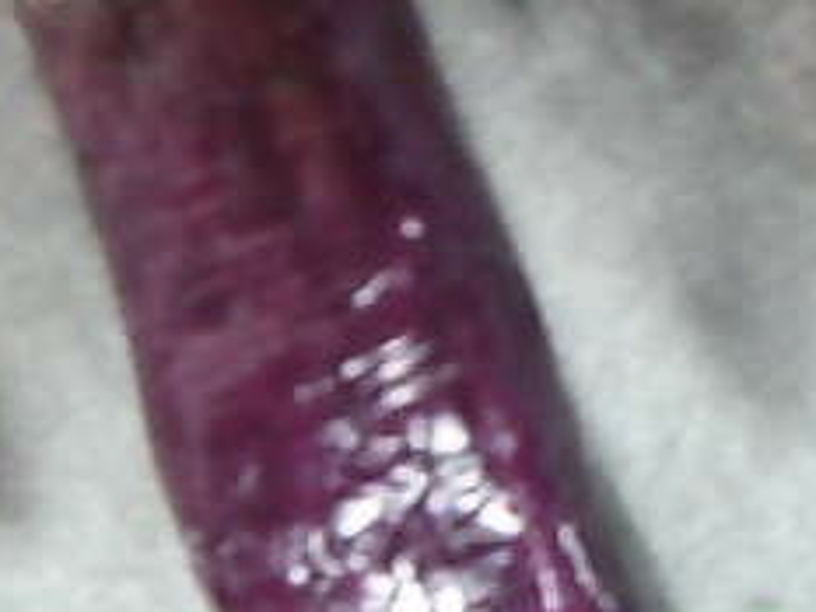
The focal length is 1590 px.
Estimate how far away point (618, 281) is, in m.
0.152
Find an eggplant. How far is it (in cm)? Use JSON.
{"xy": [408, 575], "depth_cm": 12.5}
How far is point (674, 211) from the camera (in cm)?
15.0
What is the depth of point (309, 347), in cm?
12.0
